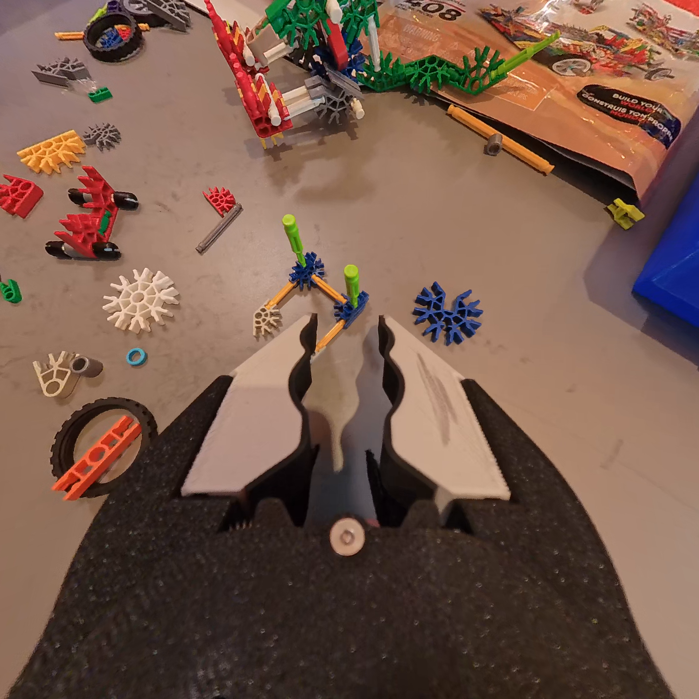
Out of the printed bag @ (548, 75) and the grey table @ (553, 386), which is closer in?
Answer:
Looks like the grey table.
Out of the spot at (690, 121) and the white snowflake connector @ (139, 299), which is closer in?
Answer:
Looks like the white snowflake connector @ (139, 299).
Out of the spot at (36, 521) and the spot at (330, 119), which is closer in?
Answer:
Looks like the spot at (36, 521).
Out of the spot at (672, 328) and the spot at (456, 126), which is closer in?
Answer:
Looks like the spot at (672, 328).
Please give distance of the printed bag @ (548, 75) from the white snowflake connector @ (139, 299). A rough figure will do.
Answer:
Best guess: 31 cm.
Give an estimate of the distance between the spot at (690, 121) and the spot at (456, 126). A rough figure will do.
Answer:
About 18 cm apart.
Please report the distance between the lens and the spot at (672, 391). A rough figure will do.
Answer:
I'd say 16 cm.
